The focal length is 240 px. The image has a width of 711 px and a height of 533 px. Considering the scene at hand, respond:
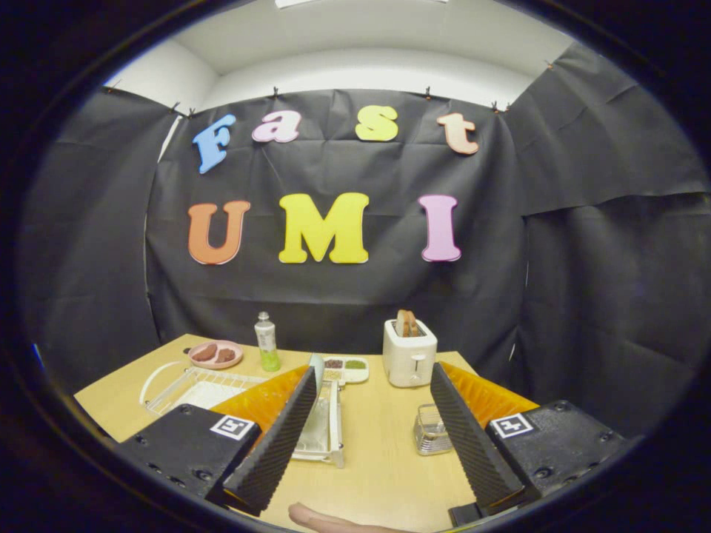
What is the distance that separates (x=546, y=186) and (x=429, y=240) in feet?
1.889

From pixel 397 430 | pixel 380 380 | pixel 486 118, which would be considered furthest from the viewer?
pixel 486 118

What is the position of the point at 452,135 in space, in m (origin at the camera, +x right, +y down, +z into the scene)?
(0.425, -0.695, 0.860)

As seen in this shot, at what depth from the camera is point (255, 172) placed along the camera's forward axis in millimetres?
878

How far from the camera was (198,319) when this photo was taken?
34.72 inches

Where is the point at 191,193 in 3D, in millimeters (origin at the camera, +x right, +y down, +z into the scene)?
(-782, -395, 871)

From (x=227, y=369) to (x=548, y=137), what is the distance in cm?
152.1

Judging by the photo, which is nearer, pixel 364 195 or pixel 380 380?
pixel 380 380

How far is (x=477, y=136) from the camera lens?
2.824 feet

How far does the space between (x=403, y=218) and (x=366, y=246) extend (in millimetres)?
194

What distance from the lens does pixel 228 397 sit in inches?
17.59

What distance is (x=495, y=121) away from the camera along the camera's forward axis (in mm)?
838

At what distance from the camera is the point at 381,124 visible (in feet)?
2.865

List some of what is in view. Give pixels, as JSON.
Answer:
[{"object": "wooden table", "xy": [376, 459]}]

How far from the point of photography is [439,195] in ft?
2.896

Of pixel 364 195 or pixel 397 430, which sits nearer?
pixel 397 430

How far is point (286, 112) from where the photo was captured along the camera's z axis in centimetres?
86.1

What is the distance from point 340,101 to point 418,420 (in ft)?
4.470
